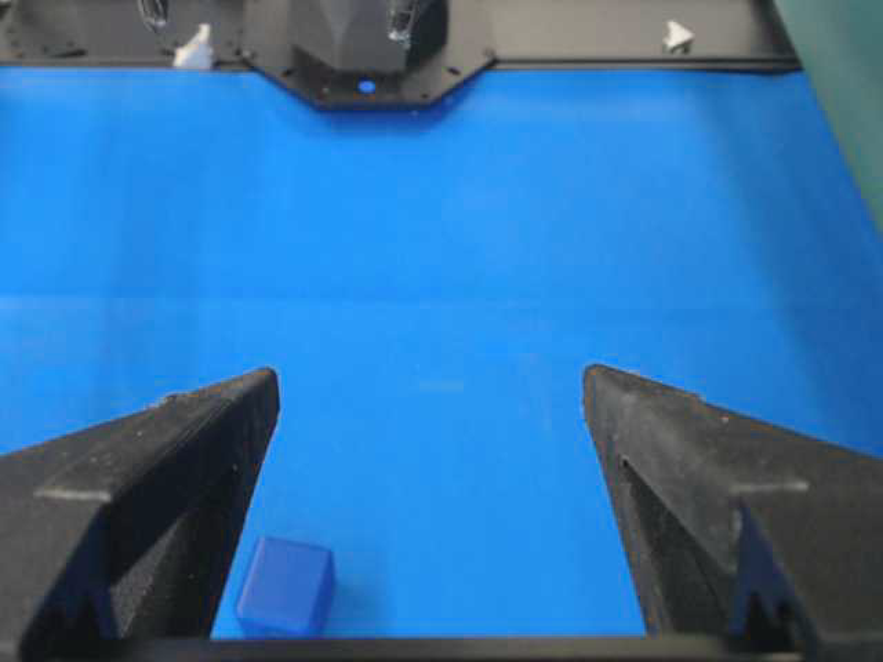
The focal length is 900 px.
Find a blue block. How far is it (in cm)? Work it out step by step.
Pixel: (290, 579)
Edges: (244, 584), (329, 601)
Apparent span = √((329 − 244)² + (601 − 584)²) = 87 px
Physical span ≈ 4.2 cm
Distance from the camera = focal length × physical span ÷ apparent span = 900 × 4.2 ÷ 87 = 43.4 cm
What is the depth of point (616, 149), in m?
0.66
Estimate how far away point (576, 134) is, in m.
0.66
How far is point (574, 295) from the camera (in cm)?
57.1
